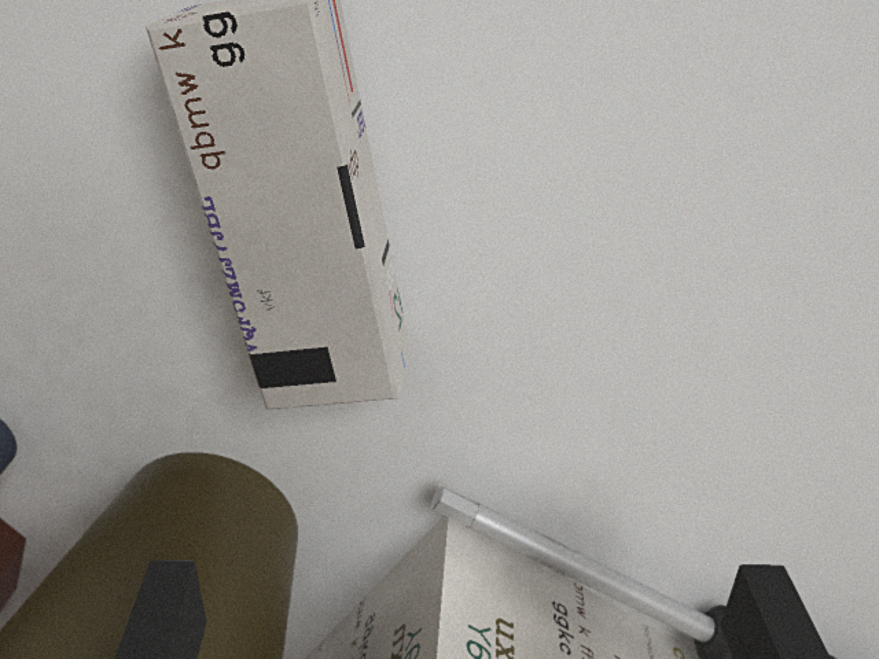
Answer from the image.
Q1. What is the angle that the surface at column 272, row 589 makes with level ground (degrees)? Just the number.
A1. 83

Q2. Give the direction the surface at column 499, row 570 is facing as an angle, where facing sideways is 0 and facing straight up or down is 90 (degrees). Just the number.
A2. 0

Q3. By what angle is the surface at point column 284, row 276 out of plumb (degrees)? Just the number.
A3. 90

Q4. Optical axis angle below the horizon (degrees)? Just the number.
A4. 60

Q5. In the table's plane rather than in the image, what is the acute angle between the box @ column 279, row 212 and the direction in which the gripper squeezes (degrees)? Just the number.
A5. 80

